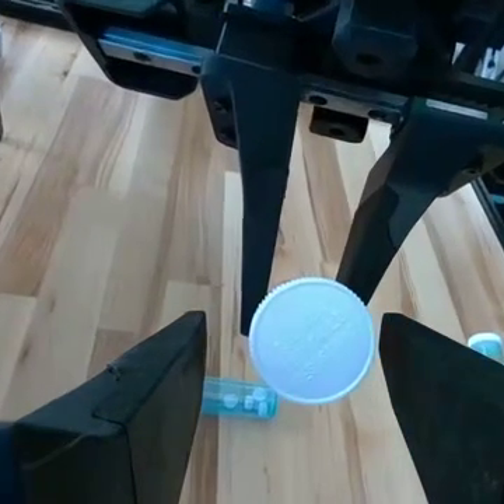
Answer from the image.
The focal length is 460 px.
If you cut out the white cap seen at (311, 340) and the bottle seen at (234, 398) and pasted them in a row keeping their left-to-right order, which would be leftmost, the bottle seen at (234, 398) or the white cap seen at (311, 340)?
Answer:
the bottle
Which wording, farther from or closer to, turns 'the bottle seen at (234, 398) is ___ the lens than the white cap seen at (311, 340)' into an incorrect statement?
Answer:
closer to
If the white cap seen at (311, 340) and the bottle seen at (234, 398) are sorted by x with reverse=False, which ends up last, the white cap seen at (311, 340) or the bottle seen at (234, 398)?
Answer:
the white cap
